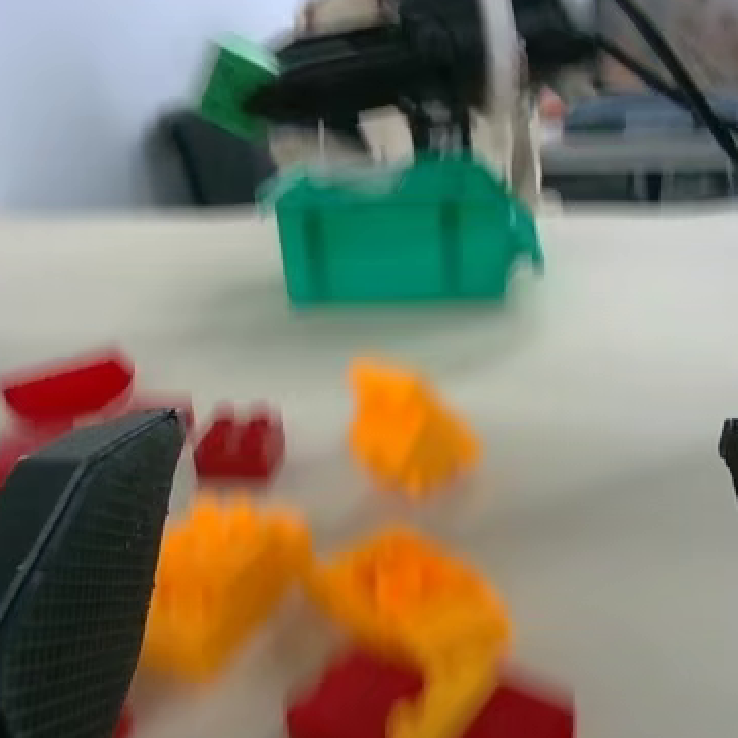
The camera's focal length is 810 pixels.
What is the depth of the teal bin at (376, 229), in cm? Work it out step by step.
True size ≈ 16.6 cm
Endpoints: (279, 233), (534, 225)
Size in the image = sqrt((534 - 279)^2 + (233 - 225)^2) = 255 px
Depth = focal length * true size / size in the image = 810 * 16.6 / 255 = 52.7 cm
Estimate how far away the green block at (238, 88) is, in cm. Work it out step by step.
True size ≈ 3.8 cm
Endpoints: (229, 129), (249, 41)
Size in the image = sqrt((249 - 229)^2 + (129 - 41)^2) = 90 px
Depth = focal length * true size / size in the image = 810 * 3.8 / 90 = 34.2 cm
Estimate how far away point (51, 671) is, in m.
0.065
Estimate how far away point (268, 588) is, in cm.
25.5
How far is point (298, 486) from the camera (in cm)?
33.2
